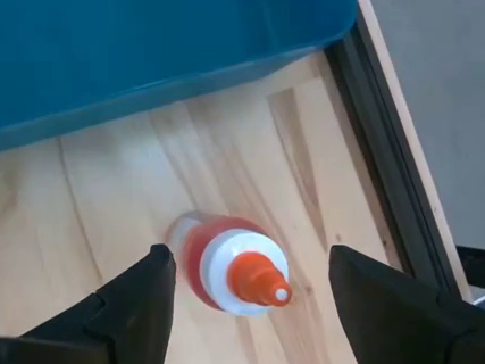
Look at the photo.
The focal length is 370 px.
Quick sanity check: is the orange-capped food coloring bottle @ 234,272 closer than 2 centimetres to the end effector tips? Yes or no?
Yes
